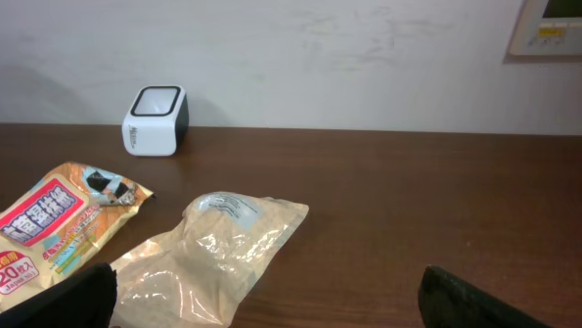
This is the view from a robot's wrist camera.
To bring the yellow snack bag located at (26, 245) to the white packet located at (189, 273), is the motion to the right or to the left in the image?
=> right
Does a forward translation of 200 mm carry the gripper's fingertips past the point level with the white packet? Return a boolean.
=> true
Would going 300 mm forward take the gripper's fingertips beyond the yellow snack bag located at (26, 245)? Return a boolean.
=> true
